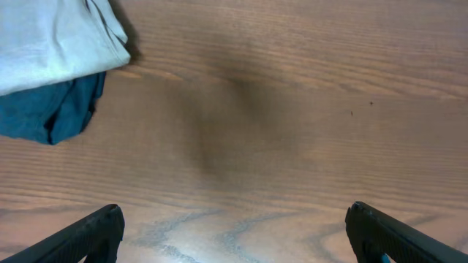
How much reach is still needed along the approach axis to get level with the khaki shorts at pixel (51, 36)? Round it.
24 cm

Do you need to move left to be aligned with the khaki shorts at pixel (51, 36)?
yes

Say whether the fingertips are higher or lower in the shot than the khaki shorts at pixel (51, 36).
lower

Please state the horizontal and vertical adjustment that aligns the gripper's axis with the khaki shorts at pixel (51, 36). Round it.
23 cm to the left, then 5 cm up

